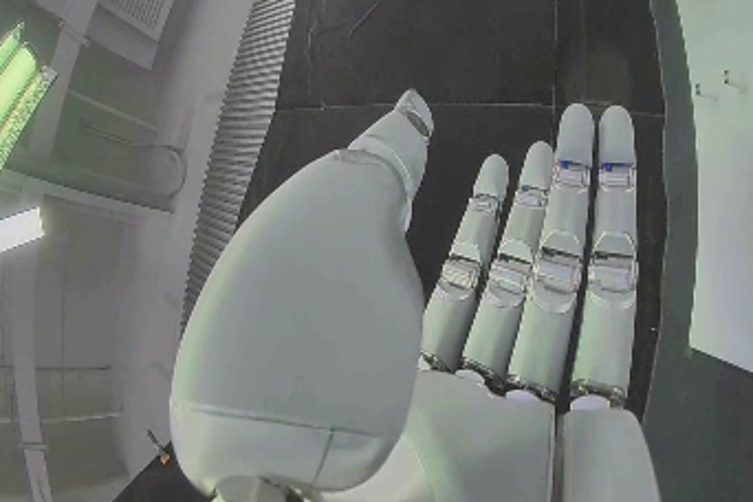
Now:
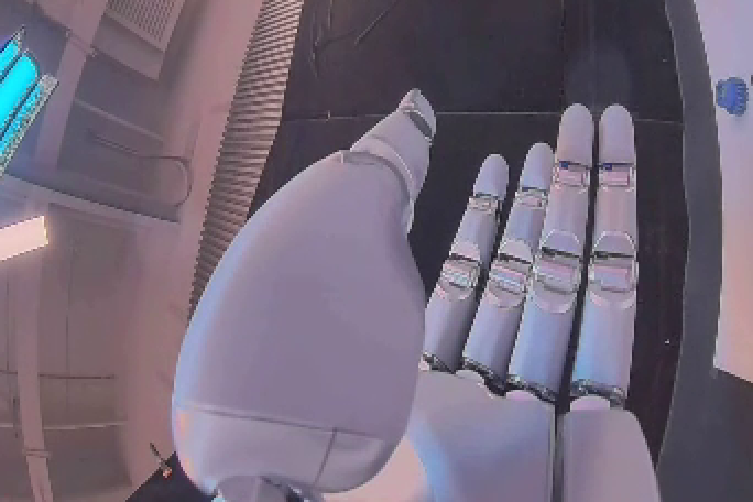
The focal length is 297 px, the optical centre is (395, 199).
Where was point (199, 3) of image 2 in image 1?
out of view
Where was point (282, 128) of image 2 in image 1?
[277, 118]
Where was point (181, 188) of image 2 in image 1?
[175, 177]
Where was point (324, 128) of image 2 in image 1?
[319, 118]
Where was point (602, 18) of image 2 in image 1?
[593, 12]
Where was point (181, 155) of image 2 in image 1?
[175, 144]
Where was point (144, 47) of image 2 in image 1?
[137, 36]
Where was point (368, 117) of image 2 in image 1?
[363, 108]
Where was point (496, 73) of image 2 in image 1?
[488, 64]
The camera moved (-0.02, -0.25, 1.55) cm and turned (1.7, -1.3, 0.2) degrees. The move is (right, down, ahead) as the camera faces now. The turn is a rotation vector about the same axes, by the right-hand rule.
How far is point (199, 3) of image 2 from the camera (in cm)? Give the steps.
Match in image 1: out of view, so can't triangulate
Estimated depth ≈ 159.1 cm
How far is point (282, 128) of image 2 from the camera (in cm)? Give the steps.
Match in image 1: (277, 118)
Lens distortion: too large to triangulate
Estimated depth ≈ 115.0 cm
